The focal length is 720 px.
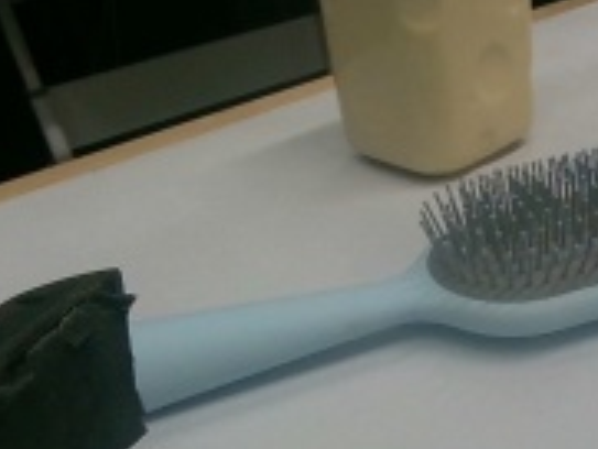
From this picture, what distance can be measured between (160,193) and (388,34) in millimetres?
158

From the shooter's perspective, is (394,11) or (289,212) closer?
(394,11)

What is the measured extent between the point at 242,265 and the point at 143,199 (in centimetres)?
11.0

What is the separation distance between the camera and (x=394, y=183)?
0.366 meters

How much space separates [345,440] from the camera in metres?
0.212

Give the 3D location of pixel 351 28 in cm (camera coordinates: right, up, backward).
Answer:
(2.7, 9.4, -35.2)

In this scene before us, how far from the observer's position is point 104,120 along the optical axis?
1.857 m

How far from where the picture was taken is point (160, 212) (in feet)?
1.277

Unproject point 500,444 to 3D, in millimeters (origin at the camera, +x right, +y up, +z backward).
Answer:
(58, -63, -196)

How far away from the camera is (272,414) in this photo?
230mm

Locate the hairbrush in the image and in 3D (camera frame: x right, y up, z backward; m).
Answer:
(497, 262), at (0.066, -0.013, -0.231)

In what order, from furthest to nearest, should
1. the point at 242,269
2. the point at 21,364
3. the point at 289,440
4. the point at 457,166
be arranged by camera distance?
the point at 457,166 > the point at 242,269 > the point at 289,440 > the point at 21,364

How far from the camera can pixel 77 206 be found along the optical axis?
420 millimetres

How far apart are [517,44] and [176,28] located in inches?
65.44

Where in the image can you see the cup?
(431,37)

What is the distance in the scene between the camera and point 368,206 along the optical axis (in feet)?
1.147

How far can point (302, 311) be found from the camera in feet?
0.790

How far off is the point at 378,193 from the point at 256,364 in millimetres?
148

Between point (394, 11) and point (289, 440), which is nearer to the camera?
point (289, 440)
